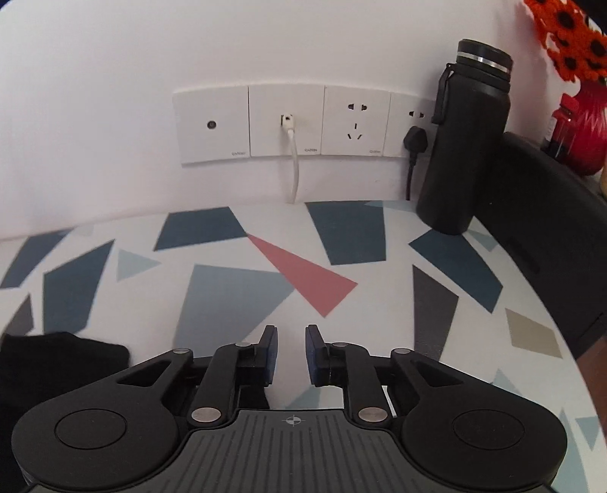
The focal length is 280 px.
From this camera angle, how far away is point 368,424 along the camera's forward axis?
0.054 m

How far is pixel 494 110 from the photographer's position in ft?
0.711

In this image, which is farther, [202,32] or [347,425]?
[202,32]

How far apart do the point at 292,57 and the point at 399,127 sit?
0.164m

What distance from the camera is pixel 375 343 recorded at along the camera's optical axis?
8.78 inches

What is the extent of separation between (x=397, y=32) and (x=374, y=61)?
0.179 ft

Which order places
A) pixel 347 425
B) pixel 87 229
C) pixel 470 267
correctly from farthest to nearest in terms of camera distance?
pixel 87 229
pixel 470 267
pixel 347 425

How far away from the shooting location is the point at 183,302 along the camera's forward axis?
0.249 meters

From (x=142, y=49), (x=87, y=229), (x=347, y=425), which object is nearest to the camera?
(x=347, y=425)

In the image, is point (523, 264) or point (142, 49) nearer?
point (142, 49)

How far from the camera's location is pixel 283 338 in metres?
0.226

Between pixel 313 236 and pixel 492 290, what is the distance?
0.223 metres

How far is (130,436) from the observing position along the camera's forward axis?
0.148ft

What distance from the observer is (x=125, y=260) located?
28.6 centimetres

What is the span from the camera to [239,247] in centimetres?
30.5

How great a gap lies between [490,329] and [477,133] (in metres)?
0.214

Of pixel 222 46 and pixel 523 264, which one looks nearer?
pixel 222 46

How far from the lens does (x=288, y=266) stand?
286mm

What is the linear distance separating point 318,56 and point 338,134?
10.3 centimetres

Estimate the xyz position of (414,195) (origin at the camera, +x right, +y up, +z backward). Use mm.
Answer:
(189, 104, -392)

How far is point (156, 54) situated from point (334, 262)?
12.16 inches

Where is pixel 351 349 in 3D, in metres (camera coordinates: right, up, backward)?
(0.021, -0.029, -0.093)

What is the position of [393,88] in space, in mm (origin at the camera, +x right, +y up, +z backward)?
(131, 219, -290)
